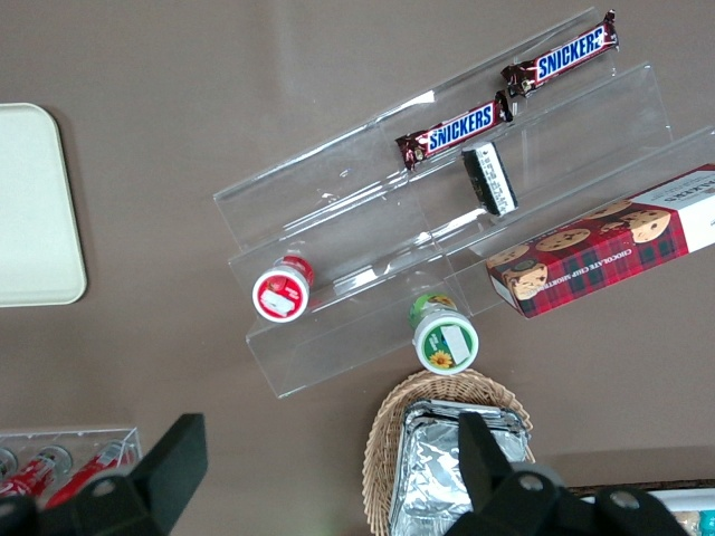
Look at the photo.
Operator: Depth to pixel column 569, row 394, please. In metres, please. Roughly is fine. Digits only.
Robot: 0.63
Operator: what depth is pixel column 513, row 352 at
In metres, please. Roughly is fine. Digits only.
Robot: 0.62
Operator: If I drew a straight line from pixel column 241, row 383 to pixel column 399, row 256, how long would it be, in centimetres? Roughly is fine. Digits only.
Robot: 29
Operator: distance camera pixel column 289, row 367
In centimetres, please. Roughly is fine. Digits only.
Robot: 50
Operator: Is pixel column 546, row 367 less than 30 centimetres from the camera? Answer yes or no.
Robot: no
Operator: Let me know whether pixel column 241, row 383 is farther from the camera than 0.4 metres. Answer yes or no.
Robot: yes
